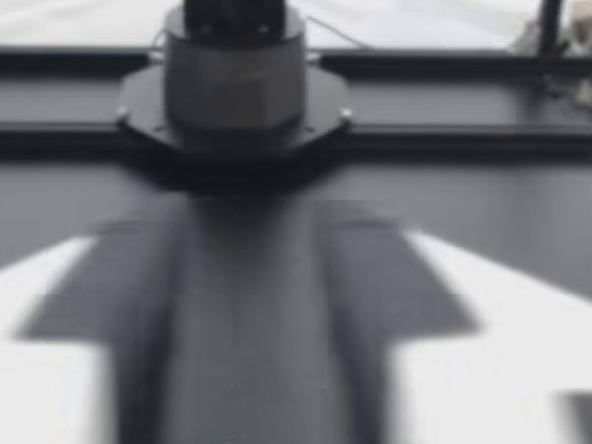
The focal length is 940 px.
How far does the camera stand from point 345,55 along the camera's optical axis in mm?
940

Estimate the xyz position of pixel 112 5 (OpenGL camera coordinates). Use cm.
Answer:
(-21.6, 25.6, -108.7)

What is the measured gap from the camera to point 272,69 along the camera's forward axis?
73.4 cm

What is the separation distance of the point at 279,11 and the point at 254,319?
0.250m

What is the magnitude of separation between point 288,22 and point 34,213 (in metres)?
0.252

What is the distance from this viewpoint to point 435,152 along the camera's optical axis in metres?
0.804

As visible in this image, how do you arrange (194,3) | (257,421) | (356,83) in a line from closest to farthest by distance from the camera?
1. (257,421)
2. (194,3)
3. (356,83)

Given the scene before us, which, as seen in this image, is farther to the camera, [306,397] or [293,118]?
[293,118]

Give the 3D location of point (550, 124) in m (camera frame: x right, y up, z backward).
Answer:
(0.219, 0.085, -0.813)

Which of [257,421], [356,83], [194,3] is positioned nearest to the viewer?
[257,421]

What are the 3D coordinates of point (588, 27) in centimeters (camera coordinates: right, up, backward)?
(31.7, 21.2, -101.8)

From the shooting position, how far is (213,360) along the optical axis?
1.871 ft

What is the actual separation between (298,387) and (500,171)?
12.31 inches

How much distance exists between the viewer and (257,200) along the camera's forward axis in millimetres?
727

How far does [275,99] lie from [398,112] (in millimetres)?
158

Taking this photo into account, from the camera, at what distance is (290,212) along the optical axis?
71.4 cm

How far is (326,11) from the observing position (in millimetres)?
1095

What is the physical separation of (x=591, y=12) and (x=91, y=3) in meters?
0.564

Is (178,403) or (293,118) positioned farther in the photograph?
(293,118)

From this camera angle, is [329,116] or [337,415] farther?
[329,116]

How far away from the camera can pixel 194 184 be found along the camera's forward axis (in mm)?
744

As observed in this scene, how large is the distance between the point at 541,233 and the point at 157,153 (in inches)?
12.17

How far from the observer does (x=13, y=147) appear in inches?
30.89
